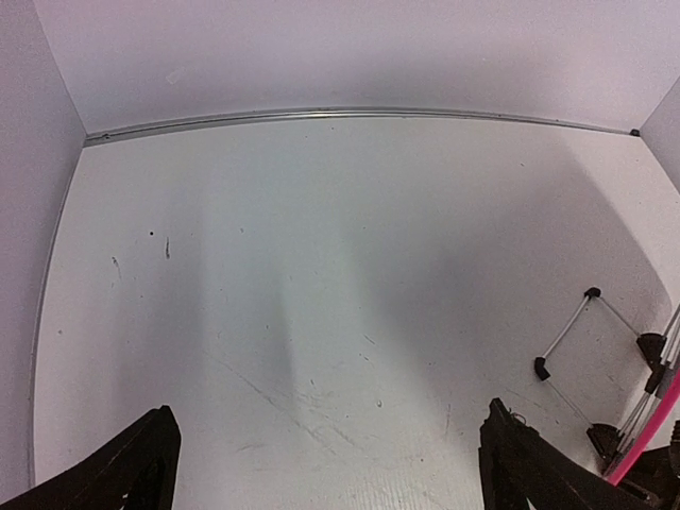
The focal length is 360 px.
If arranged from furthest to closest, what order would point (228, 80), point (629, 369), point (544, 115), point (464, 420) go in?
point (544, 115) > point (228, 80) > point (629, 369) > point (464, 420)

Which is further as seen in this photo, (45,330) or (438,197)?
(438,197)

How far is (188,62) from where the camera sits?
0.409 meters

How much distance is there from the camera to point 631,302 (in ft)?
1.225

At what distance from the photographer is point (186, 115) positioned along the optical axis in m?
0.483

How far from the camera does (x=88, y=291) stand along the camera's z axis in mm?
323

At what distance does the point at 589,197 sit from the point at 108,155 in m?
0.713

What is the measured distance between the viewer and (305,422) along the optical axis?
28.5 cm

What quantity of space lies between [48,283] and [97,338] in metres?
0.104

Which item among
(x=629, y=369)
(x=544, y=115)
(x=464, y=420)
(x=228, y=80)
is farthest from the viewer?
(x=544, y=115)

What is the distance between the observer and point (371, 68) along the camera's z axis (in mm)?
465

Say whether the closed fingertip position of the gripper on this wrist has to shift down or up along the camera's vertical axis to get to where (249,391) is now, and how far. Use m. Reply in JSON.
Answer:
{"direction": "down", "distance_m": 0.073}

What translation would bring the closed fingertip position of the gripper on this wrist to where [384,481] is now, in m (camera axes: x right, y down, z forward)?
(0.045, 0.146, 0.168)

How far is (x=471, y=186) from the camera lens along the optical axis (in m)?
0.441

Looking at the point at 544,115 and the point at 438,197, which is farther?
the point at 544,115

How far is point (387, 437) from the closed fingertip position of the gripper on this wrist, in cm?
22.5

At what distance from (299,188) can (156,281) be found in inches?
7.44

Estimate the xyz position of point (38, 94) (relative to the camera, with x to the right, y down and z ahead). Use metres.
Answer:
(-0.361, -0.191, 0.317)

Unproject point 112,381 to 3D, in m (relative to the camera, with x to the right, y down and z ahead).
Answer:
(-0.205, 0.125, 0.281)

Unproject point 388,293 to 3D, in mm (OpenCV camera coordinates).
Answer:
(57, 45, 354)

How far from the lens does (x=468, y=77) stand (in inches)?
19.33

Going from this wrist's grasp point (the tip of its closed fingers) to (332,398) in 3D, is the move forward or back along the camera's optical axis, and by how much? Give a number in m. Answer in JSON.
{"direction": "forward", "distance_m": 0.204}

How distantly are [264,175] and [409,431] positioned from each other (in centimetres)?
31.8

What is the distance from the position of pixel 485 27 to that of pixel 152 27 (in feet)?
1.453

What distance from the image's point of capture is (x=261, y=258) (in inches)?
14.27

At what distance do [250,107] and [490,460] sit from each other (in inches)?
20.41

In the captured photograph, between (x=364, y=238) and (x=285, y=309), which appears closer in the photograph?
(x=285, y=309)
